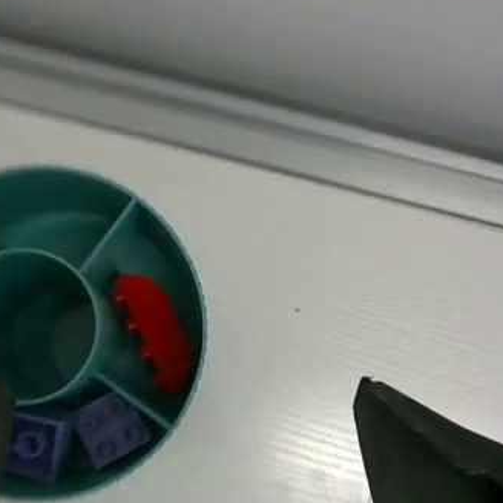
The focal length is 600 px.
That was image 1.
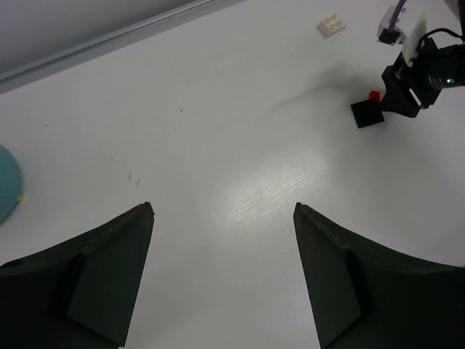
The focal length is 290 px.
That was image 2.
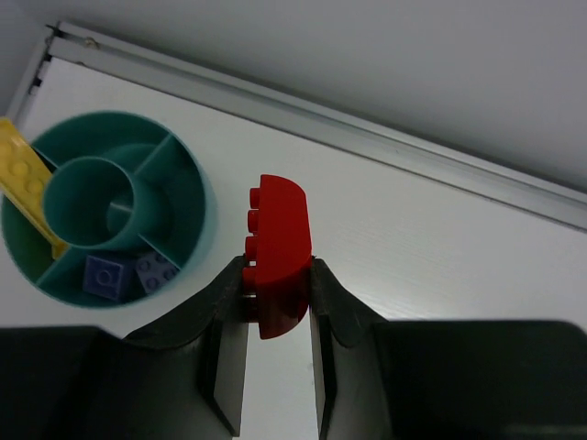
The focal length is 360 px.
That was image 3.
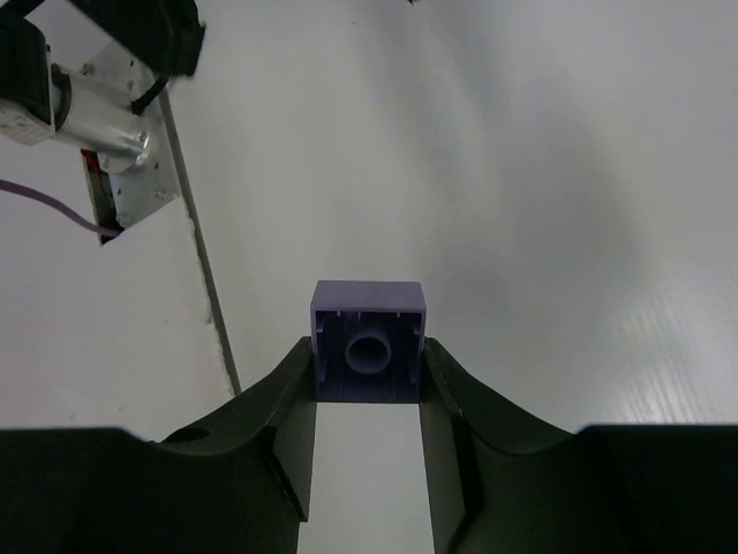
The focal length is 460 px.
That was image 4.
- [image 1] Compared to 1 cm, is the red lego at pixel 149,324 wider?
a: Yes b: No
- a
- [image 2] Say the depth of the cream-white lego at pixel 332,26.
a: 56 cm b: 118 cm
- a
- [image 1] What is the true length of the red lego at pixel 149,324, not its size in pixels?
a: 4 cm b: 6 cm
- b
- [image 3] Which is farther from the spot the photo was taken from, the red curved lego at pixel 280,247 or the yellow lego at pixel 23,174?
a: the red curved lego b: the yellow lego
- b
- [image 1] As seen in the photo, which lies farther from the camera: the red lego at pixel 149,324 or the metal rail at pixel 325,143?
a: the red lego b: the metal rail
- b
